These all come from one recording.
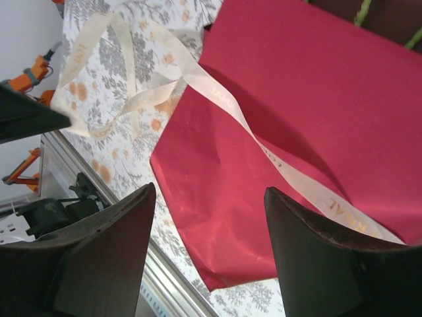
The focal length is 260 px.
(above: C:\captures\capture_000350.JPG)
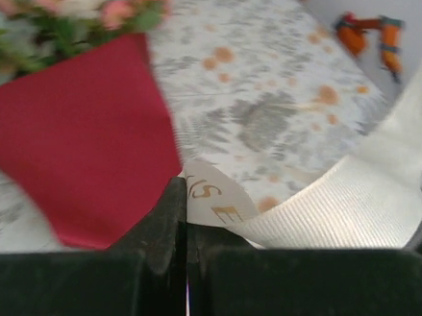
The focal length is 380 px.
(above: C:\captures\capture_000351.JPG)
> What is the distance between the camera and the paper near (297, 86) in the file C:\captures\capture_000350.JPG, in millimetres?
roughly 235 mm
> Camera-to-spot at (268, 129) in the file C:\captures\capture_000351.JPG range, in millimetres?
roughly 675 mm
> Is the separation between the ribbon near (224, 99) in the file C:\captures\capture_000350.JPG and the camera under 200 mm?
no
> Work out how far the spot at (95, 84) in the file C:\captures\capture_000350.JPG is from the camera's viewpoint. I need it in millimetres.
roughly 511 mm
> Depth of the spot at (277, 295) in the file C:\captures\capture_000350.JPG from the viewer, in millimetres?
roughly 349 mm
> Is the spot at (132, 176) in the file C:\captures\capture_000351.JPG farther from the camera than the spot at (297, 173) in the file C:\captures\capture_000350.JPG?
yes
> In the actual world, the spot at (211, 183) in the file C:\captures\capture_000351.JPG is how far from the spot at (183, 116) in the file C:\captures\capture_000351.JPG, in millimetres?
roughly 505 mm
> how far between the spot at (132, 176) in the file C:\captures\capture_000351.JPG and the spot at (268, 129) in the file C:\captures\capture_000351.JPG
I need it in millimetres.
roughly 272 mm
